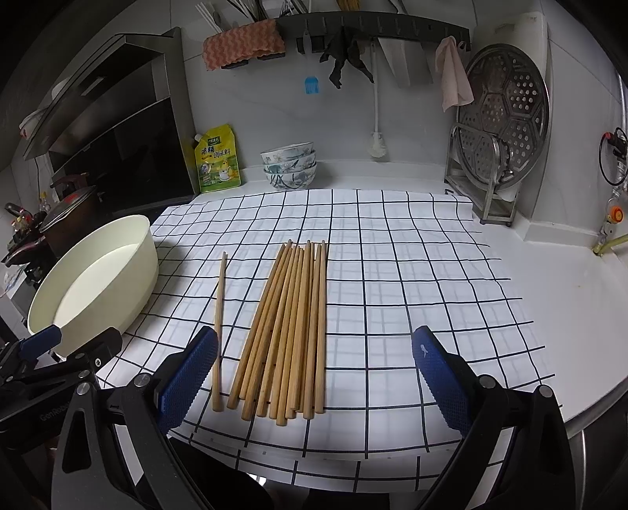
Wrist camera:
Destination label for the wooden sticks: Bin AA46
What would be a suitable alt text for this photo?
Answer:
Wooden sticks lie on a white cloth with a black grid pattern on a kitchen counter, with black gripper arms reaching in.
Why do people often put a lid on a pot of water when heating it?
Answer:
To make it boil faster
distance camera the rack at (495,171)
Use a full sentence.
Answer:
The rack at (495,171) sits 30.6cm from the camera.
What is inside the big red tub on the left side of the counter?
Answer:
The big tub on the left is cream rather than red, and it looks empty.
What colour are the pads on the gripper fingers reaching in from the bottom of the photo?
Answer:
The pads on the gripper fingers are dark blue.
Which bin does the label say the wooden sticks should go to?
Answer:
The label says they should go to Bin AA46.
